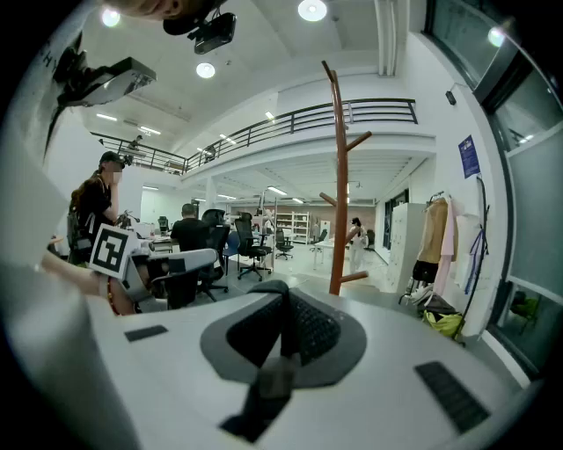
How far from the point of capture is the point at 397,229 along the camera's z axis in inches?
93.43

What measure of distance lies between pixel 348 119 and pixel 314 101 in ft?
3.603

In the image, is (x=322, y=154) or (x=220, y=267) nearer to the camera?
(x=220, y=267)

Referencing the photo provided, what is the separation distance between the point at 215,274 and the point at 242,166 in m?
2.781

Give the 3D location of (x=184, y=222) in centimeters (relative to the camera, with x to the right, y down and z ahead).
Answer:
(-126.0, 0.0, 144.2)

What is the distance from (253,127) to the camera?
334.9cm

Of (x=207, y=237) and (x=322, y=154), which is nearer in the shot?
(x=207, y=237)

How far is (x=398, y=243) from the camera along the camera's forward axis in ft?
7.402

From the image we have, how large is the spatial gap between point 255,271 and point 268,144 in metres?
2.794

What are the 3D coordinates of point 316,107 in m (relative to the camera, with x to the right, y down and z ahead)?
(0.741, -2.688, 2.479)

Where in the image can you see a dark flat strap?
(288, 327)

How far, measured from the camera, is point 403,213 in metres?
2.071

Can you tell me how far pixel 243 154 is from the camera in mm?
3166

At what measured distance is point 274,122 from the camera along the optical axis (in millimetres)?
3057

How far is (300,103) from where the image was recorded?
2752mm

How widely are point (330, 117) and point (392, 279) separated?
147.25 inches

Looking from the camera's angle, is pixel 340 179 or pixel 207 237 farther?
pixel 207 237

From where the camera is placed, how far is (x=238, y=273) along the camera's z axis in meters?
2.504
